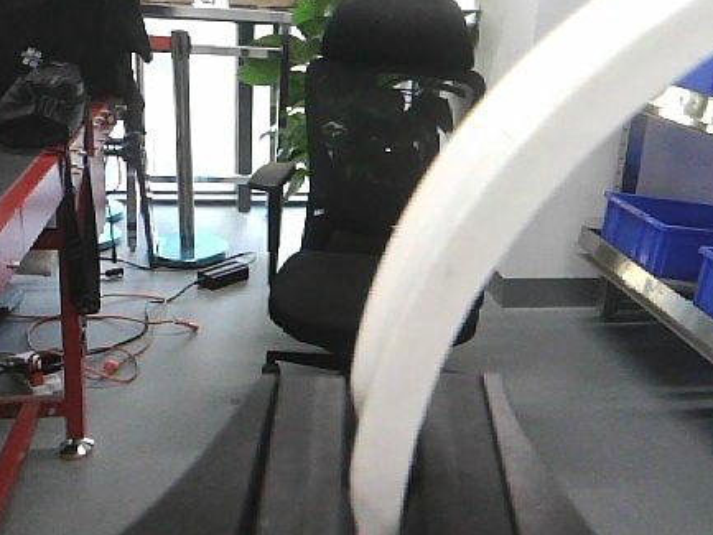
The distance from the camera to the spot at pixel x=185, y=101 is 2.71 m.
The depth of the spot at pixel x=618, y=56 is 0.07 m.
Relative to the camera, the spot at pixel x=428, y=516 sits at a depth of 0.08 m.
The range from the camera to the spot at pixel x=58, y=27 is 1.89 m.
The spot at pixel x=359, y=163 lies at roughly 2.06 m from the camera.
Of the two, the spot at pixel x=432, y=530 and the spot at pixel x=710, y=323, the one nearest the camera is the spot at pixel x=432, y=530.
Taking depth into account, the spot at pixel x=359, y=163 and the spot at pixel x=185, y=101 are 0.92 m apart.
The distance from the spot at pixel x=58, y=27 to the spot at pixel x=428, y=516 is 2.03 m.
